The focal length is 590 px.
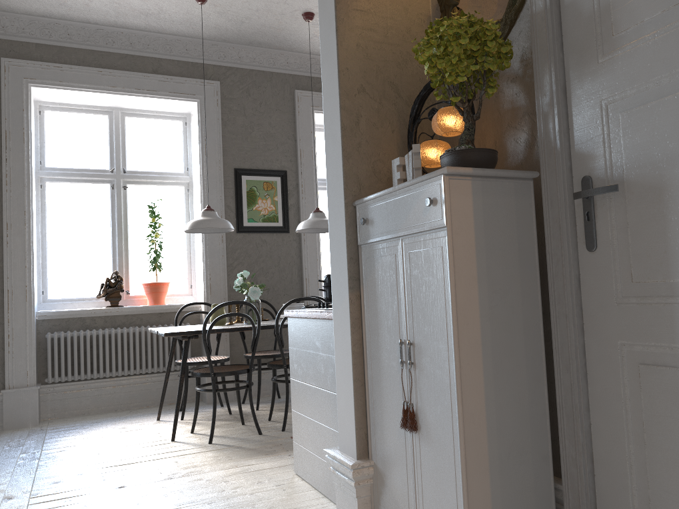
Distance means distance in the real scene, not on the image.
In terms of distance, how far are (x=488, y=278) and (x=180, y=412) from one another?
12.8 feet

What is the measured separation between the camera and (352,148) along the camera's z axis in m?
2.36

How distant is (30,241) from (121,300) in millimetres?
945

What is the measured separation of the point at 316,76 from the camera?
6.04 metres

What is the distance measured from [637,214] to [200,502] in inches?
88.6

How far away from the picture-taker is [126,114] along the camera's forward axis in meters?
5.67

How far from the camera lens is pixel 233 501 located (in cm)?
274

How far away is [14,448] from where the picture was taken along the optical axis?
4.05 m

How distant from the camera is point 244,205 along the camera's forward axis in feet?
18.5

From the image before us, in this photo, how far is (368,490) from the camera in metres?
2.25

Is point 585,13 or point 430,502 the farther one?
point 430,502

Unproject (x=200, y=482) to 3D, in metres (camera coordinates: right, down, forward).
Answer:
(-0.71, 1.17, 3.05)

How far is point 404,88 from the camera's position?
8.13 feet

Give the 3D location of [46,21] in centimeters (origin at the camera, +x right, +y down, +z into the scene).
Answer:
(-241, -193, 499)

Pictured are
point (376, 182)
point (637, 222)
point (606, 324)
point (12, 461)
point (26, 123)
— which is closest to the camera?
point (637, 222)

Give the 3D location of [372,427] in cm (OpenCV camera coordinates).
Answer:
(12, 66, 224)

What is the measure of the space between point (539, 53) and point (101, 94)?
440 cm

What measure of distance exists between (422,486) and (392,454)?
0.67ft

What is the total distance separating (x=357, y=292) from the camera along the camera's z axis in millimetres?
2318

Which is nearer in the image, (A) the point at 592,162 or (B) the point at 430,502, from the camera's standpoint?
(A) the point at 592,162

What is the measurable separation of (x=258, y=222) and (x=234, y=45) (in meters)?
1.66

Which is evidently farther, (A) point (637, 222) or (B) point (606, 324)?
(B) point (606, 324)

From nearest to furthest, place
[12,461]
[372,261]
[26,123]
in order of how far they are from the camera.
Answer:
[372,261], [12,461], [26,123]
